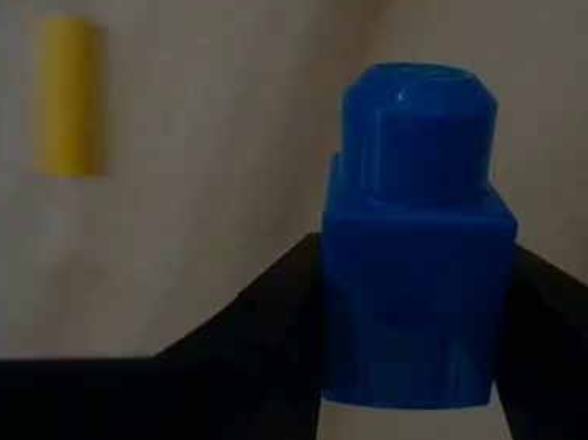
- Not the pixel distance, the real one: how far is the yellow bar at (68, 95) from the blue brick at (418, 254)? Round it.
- 22 cm
